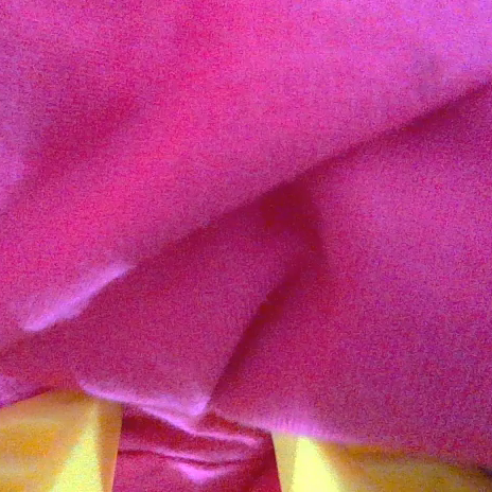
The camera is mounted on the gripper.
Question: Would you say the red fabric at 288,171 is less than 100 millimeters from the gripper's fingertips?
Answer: Yes

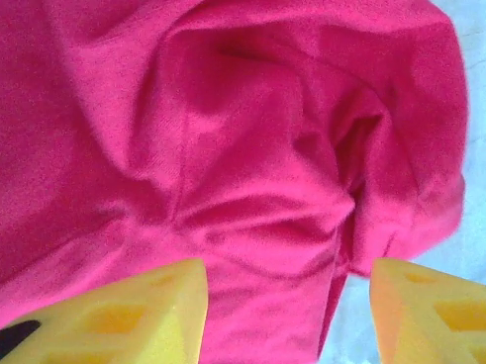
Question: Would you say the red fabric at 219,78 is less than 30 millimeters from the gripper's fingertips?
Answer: No

